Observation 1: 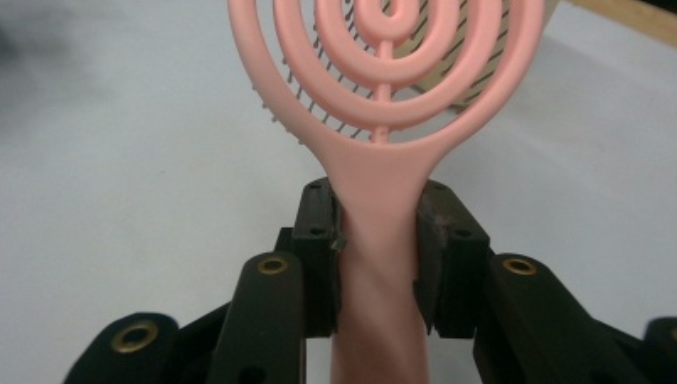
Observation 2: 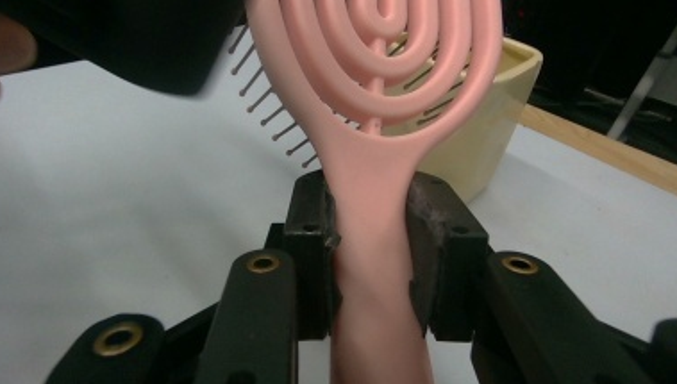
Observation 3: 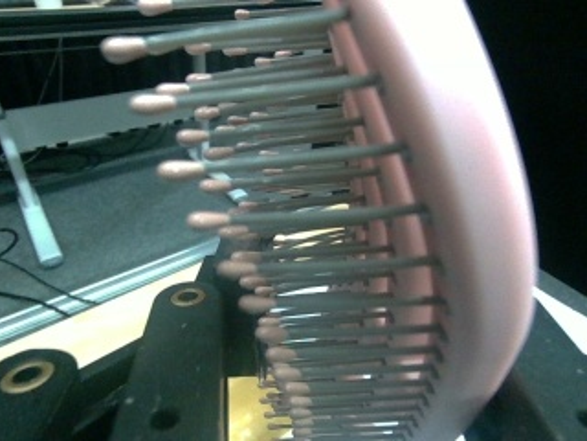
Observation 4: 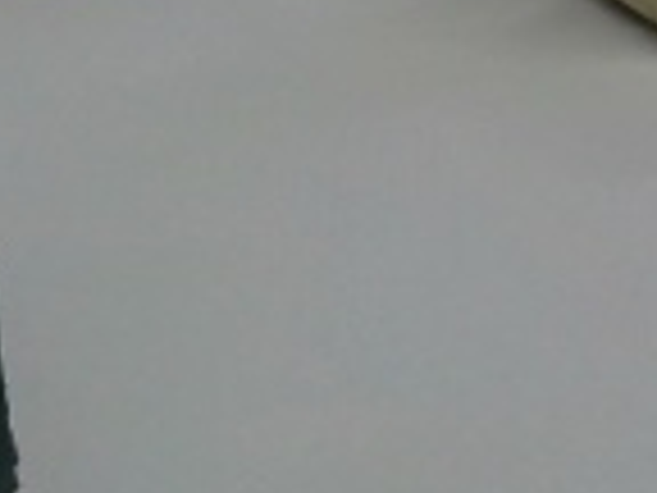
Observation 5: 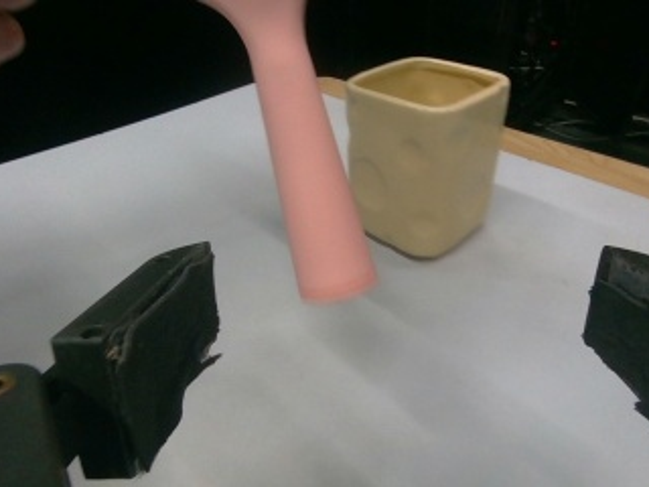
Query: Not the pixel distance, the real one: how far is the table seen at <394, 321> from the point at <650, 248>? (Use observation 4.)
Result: approximately 6.7cm
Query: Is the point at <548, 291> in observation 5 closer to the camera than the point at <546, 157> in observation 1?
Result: no
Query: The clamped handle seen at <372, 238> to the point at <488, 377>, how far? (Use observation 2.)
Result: approximately 3.6cm
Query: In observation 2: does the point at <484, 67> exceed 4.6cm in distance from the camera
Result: yes
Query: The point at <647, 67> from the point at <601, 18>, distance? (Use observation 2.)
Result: approximately 23.5cm
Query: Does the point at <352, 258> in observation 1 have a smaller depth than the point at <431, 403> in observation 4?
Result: yes
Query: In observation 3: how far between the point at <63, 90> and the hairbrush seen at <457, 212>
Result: approximately 171.1cm
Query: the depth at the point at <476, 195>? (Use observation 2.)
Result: approximately 29.6cm
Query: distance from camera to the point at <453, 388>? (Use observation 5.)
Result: approximately 22.4cm
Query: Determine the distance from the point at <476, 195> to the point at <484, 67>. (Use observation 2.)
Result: approximately 21.4cm
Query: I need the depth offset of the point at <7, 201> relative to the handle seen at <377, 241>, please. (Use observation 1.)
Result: approximately 11.2cm
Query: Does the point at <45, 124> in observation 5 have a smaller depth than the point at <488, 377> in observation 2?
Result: no
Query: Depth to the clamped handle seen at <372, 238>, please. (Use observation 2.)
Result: approximately 9.0cm
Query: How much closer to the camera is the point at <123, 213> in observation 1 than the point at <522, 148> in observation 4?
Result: 8.2cm
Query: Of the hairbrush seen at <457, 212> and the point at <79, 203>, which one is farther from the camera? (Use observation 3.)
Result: the point at <79, 203>
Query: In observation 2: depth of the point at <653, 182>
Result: approximately 37.6cm
